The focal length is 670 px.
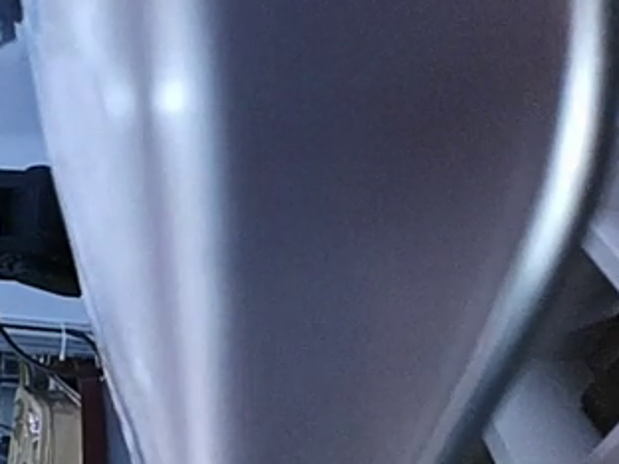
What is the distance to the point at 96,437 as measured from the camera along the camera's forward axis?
71.0cm

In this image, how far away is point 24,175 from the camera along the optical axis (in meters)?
0.48

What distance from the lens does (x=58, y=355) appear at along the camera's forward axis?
77.8cm

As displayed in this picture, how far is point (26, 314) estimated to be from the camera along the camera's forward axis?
748mm
